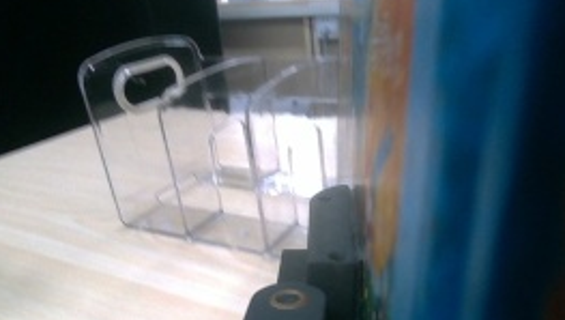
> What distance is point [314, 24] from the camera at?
roughly 180.9 cm
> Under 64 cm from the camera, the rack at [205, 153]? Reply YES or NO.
YES
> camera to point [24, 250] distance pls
roughly 42.1 cm
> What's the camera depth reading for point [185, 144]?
roughly 41.6 cm
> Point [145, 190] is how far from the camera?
roughly 43.9 cm
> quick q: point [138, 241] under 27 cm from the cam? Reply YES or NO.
NO
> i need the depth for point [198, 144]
roughly 43.2 cm
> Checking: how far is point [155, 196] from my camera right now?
roughly 44.7 cm
